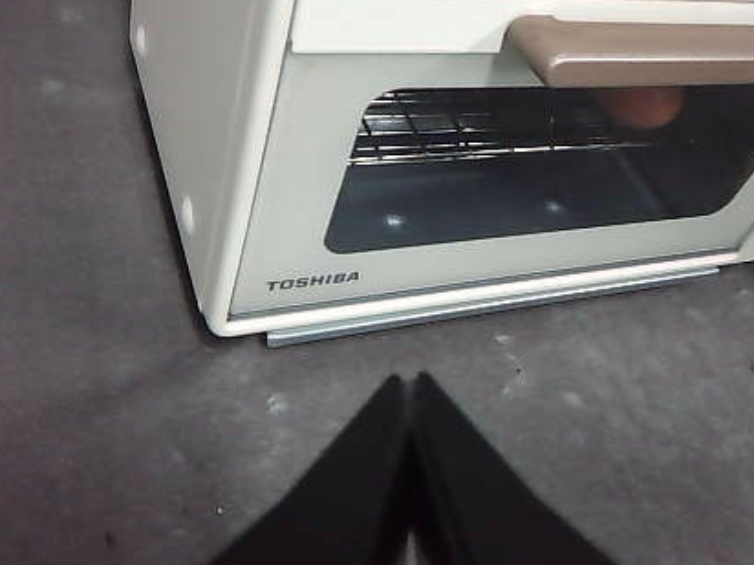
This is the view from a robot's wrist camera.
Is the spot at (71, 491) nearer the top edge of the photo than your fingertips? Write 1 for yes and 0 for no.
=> 0.
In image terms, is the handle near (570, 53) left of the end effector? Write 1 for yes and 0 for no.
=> 0
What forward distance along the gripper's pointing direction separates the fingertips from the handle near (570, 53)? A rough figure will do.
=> 16 centimetres.
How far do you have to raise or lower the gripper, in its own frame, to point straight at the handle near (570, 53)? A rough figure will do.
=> Up 2 centimetres.
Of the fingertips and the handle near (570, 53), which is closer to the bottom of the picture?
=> The fingertips.
